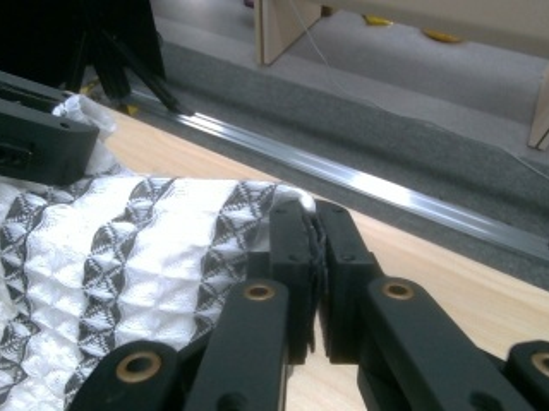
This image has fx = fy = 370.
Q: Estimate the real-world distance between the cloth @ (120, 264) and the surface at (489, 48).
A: 2206 millimetres
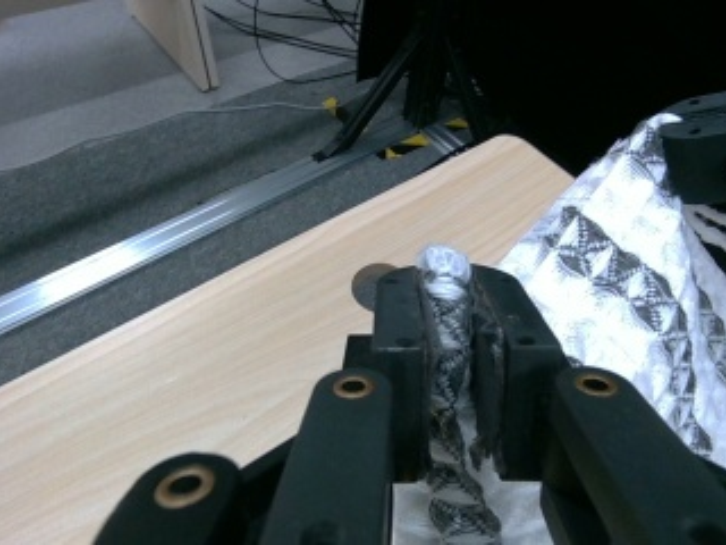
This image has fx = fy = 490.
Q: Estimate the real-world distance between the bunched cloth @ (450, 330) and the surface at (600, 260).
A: 55 millimetres
